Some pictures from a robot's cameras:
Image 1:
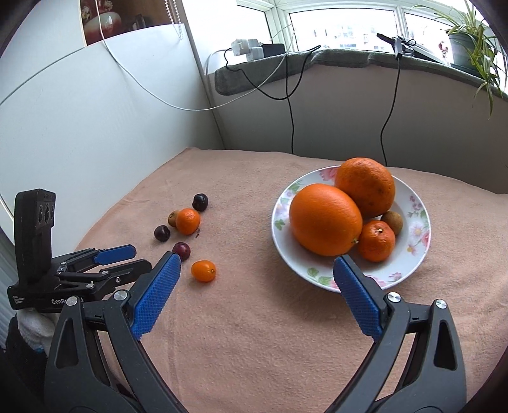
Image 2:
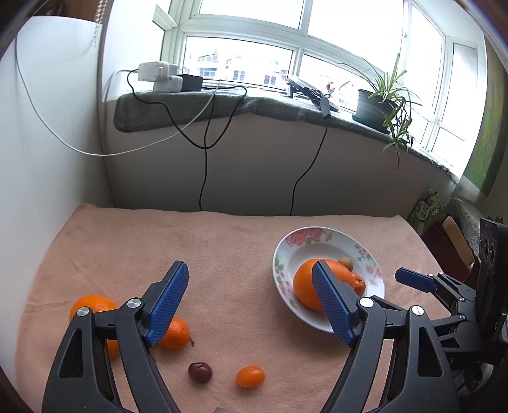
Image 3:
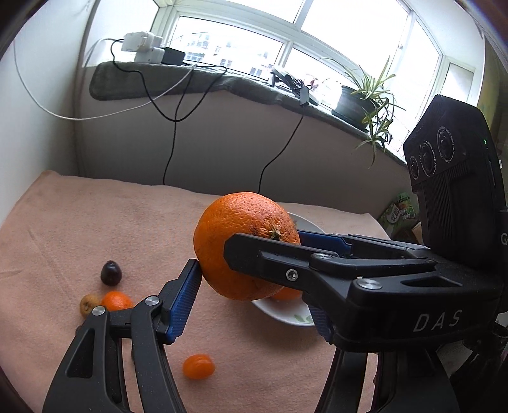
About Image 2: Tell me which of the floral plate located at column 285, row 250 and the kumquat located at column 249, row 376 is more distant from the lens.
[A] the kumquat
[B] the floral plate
B
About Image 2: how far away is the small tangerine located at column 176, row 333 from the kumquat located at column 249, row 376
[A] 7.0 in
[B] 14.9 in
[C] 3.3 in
C
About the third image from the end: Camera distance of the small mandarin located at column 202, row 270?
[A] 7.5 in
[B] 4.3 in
A
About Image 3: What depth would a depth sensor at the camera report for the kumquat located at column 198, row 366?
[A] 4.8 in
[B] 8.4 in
A
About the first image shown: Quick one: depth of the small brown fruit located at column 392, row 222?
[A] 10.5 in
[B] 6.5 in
B
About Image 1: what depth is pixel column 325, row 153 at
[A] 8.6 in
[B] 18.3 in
B
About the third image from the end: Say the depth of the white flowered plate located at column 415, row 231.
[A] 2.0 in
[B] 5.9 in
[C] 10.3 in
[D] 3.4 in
B
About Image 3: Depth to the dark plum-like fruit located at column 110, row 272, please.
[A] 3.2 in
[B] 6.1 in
B
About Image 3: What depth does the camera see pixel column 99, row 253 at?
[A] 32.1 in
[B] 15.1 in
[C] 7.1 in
C
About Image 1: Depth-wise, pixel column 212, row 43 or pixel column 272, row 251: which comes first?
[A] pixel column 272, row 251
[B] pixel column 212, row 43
A
